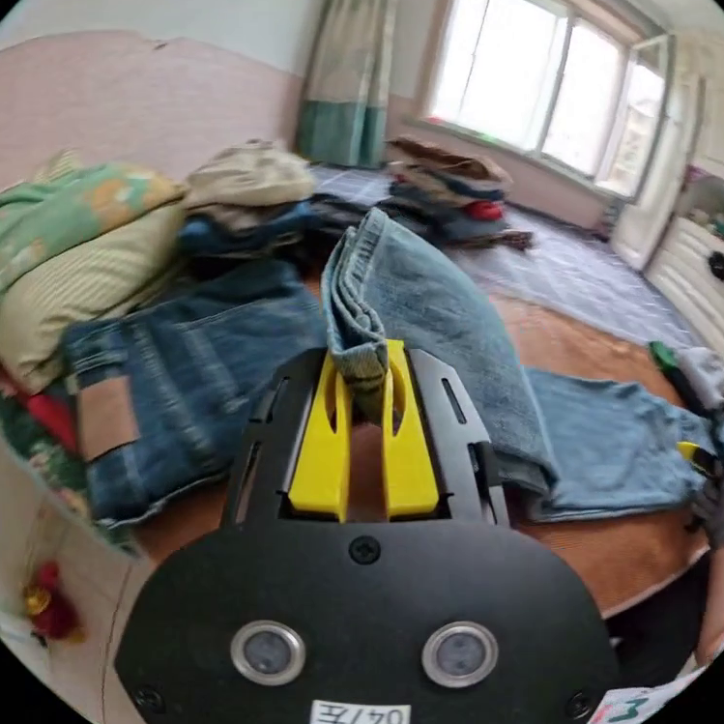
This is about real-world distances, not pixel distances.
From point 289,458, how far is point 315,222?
22.58 inches

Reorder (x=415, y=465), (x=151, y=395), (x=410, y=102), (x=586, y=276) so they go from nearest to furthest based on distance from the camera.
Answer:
(x=415, y=465) < (x=151, y=395) < (x=586, y=276) < (x=410, y=102)

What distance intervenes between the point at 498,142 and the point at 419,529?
3.065 m

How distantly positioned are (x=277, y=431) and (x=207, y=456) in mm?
251

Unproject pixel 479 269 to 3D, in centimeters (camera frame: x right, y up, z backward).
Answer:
(41.4, 32.0, -86.0)

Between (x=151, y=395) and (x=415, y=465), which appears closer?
(x=415, y=465)

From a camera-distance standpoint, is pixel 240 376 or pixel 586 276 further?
pixel 586 276

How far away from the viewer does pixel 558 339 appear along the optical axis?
0.658m

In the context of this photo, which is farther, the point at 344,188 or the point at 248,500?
the point at 344,188

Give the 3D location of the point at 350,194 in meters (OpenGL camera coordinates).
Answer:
(-0.069, 0.918, -1.320)

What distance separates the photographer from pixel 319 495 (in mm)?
66

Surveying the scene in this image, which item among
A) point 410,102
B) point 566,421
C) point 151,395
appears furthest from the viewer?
point 410,102

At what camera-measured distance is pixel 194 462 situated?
258 mm

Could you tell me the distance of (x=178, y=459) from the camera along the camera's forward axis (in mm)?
252

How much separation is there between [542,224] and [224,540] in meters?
2.735

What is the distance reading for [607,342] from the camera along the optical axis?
2.382 ft

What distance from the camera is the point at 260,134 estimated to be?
134.2 cm

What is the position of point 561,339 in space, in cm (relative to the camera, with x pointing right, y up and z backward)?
(58.0, 5.5, -66.2)

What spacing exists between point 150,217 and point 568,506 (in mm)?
961

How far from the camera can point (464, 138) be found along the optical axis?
1824mm

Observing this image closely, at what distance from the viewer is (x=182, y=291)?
1.701ft

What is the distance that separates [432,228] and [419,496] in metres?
1.056

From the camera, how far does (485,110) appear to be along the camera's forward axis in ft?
6.101
